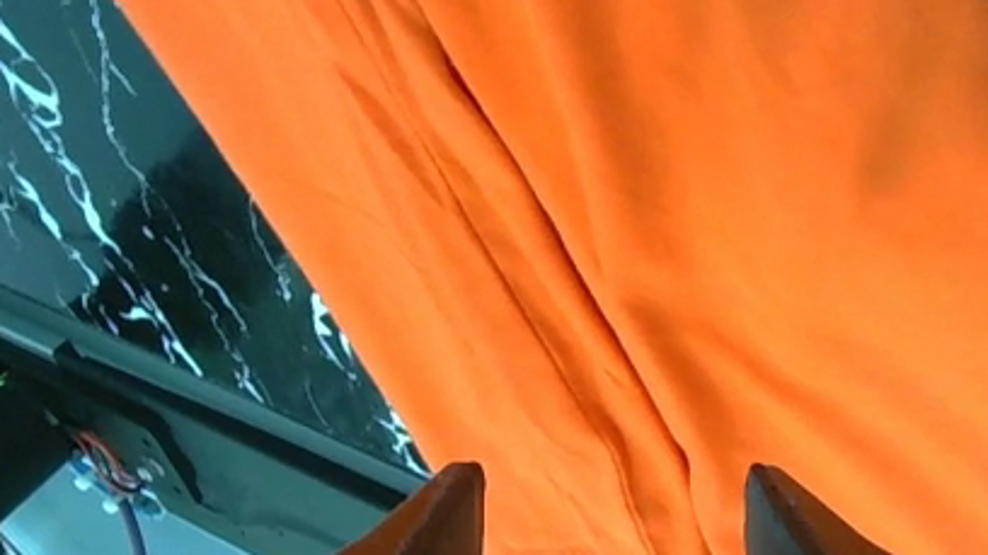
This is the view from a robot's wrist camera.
Along the direction of approach, how far does the orange cloth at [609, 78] lie ahead of the tips in cm? Answer: around 7cm
Are the gripper and the orange cloth aligned to within 1cm? Answer yes or no. Answer: no
